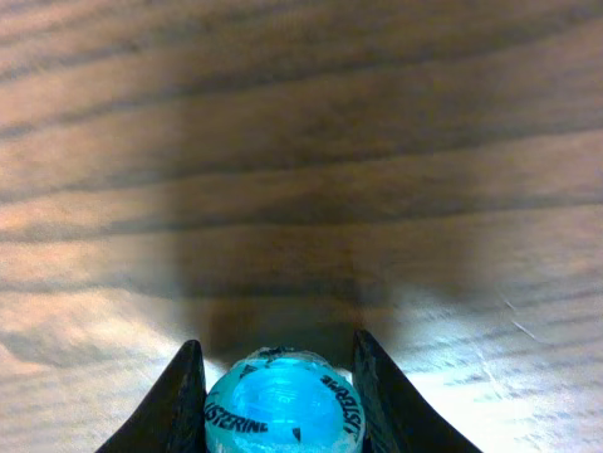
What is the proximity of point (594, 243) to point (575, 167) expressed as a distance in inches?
0.66

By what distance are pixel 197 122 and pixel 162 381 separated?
54 mm

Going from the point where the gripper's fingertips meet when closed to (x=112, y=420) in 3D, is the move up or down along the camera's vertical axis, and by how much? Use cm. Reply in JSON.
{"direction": "down", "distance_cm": 2.0}

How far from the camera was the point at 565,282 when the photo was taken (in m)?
0.092

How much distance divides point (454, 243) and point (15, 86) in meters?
0.107

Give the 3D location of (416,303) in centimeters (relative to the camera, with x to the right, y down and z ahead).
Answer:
(2.6, 1.8, 9.6)

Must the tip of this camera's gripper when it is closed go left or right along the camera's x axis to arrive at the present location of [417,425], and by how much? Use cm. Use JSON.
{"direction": "right", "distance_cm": 2.4}

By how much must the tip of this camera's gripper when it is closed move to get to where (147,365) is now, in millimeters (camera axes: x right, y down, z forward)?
(-33, 2, 10)

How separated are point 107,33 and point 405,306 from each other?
9.1cm

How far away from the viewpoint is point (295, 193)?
0.092m

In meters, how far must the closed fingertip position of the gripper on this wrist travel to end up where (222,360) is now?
0.015

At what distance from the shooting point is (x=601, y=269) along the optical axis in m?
0.091

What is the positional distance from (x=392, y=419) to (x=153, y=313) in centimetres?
6.5

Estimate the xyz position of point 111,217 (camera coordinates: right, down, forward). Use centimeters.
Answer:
(-4.7, -0.2, 9.6)

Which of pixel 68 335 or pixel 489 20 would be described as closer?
pixel 489 20

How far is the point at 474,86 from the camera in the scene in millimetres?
84

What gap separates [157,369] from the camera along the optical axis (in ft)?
0.345

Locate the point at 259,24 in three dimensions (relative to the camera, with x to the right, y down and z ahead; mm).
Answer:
(-9, -42, 84)

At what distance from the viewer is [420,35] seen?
8.3cm

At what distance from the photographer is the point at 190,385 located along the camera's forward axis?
0.238 ft

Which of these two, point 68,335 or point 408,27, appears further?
point 68,335

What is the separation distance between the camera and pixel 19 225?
0.323ft

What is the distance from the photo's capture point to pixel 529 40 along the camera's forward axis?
8.1cm
